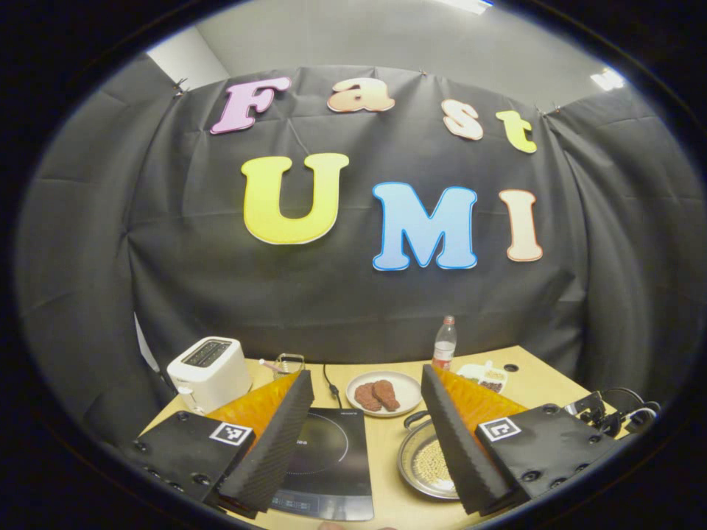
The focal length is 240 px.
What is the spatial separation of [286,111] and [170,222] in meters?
0.634

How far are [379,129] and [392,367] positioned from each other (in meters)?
0.929

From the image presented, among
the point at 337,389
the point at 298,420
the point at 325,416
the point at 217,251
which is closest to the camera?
the point at 298,420

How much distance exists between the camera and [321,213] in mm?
693

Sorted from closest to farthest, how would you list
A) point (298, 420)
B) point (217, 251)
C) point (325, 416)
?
1. point (298, 420)
2. point (325, 416)
3. point (217, 251)

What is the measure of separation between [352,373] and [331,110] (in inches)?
41.28

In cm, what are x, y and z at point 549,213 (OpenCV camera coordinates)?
(84.1, -25.8, 72.5)

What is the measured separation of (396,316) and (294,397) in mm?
660

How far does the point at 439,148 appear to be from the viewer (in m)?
0.708

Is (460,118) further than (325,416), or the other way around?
(460,118)

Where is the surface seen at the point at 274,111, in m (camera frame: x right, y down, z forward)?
(-0.310, -0.670, 0.683)

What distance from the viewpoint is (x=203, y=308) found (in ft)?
2.274

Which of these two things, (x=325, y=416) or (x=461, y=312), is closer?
(x=325, y=416)

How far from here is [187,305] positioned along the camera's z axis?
68.7 cm

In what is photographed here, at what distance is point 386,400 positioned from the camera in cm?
50.7

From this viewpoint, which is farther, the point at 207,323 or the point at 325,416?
the point at 207,323

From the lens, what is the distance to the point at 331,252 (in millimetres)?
703

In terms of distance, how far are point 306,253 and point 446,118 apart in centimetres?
81.1

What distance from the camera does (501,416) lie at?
6.8cm

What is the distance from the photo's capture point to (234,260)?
0.683 metres

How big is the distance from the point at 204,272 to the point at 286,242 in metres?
0.315

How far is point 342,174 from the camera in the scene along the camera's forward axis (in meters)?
0.700

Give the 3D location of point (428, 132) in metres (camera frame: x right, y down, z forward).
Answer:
(0.270, -0.556, 0.703)
